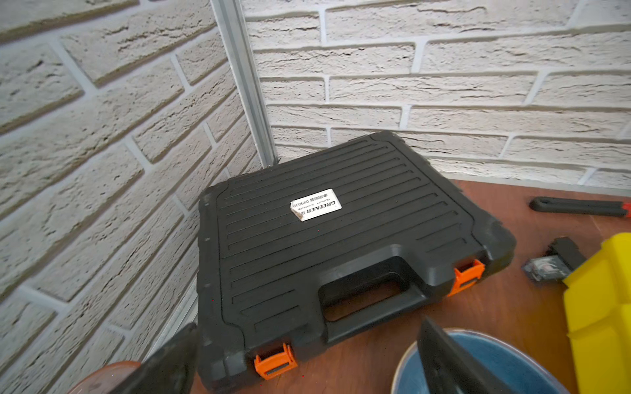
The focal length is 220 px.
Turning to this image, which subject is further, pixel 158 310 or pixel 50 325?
pixel 158 310

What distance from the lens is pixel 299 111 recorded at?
475mm

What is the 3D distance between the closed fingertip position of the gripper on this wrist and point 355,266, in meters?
0.165

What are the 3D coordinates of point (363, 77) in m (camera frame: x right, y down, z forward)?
(0.095, -0.211, 0.394)

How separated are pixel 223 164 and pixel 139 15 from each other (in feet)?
0.712

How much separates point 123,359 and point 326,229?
30.7cm

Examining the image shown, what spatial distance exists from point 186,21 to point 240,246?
308mm

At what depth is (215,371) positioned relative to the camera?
0.201 metres

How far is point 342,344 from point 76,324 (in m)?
0.293

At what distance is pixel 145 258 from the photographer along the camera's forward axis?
0.301 m

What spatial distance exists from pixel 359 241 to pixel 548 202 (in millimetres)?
326

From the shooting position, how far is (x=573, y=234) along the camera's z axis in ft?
1.055

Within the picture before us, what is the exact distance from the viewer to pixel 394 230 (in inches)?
10.63

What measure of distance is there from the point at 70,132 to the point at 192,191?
16.0 centimetres

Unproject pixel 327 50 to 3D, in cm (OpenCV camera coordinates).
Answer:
(3.0, -25.0, 38.3)

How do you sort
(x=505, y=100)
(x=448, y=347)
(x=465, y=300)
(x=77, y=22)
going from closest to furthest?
(x=448, y=347)
(x=77, y=22)
(x=465, y=300)
(x=505, y=100)

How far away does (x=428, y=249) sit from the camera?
0.816ft

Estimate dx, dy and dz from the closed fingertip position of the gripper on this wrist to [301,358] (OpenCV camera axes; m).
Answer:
(-0.008, 0.093, 0.129)

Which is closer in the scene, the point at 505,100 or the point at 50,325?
the point at 50,325

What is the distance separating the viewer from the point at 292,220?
0.302 metres

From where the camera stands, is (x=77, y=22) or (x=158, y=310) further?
(x=158, y=310)

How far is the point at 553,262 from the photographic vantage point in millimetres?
281

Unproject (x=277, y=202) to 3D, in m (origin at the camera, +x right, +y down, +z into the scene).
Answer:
(-0.049, -0.004, 0.327)

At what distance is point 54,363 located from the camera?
0.222 metres

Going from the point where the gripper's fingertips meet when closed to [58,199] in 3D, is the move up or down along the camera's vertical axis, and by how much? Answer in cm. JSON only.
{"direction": "up", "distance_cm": 5.7}

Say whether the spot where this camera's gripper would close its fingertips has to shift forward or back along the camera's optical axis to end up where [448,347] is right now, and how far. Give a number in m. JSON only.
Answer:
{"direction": "back", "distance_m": 0.019}

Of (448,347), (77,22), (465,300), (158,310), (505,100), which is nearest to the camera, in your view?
(448,347)
